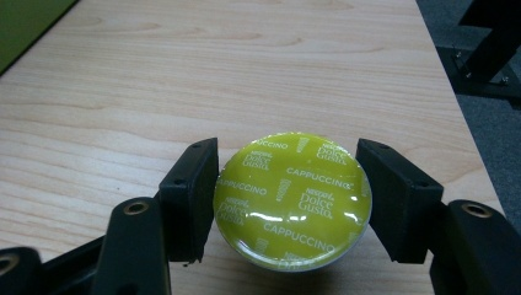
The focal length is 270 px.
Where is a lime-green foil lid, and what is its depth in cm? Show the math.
Location: (291, 200)
Opposite edges: (214, 202), (370, 202)
Size in the image = 370 − 214 = 156 px
Actual size ≈ 4.5 cm
Depth = focal length × actual size / size in the image = 270 × 4.5 / 156 = 7.8 cm
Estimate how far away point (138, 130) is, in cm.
15.5
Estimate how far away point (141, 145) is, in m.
0.15
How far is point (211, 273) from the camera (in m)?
0.11
